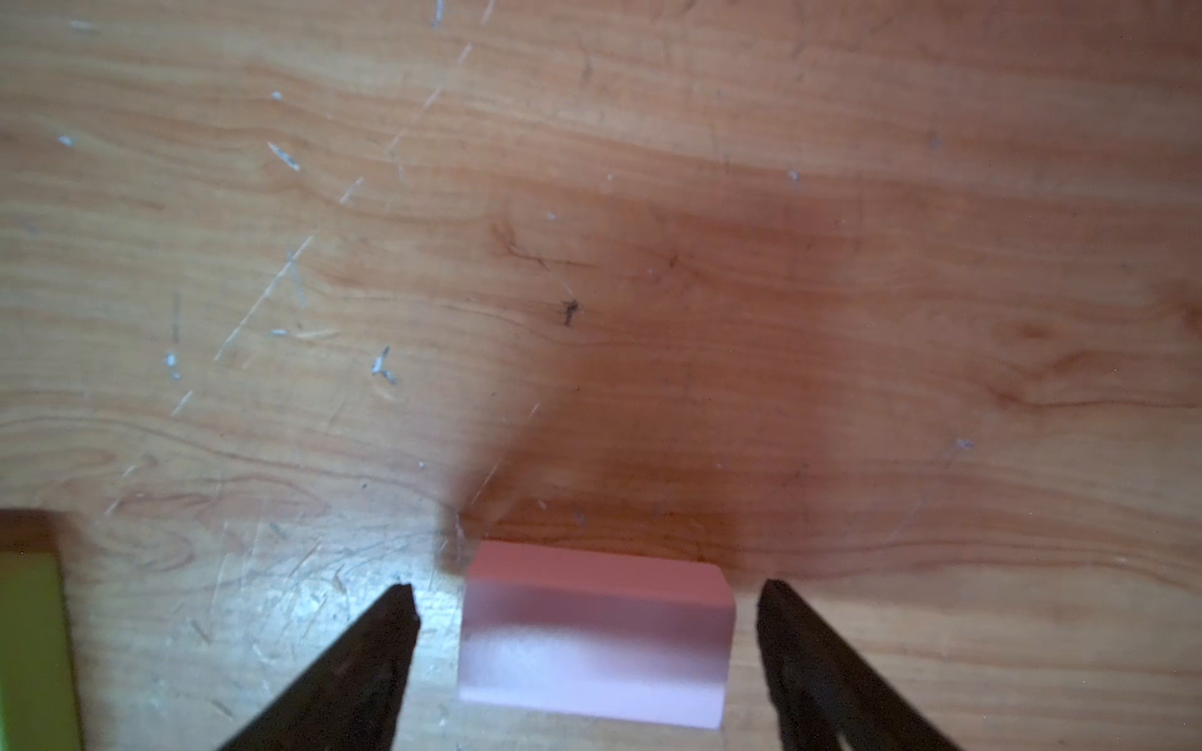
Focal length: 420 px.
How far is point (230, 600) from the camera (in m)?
0.111
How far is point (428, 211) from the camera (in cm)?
9.9
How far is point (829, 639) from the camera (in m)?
0.075
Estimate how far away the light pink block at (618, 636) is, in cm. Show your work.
Physical size ~ 5.5 cm
Edge pixels: (462, 619), (731, 649)
Size in the image = sqrt((731 - 462)**2 + (649 - 619)**2) = 271 px
Distance from the camera = focal length * physical size / size in the image = 420 * 5.5 / 271 = 8.5 cm
